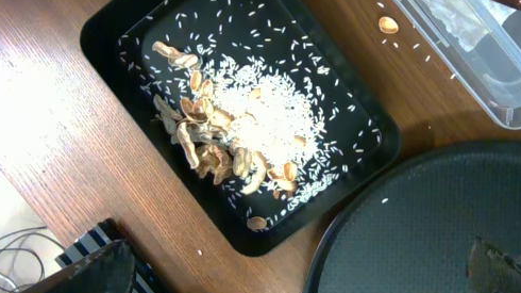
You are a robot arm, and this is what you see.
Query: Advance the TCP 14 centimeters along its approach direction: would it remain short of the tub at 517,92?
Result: Yes
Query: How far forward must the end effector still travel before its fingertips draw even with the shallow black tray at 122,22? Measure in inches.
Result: 11.1 inches along the approach axis.
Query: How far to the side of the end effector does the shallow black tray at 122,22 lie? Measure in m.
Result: That's 0.180 meters left.
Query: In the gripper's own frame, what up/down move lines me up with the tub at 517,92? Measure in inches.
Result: Move the gripper 1.5 inches down.
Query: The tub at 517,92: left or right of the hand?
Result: Looks like right.
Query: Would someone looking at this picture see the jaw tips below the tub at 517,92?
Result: Yes.
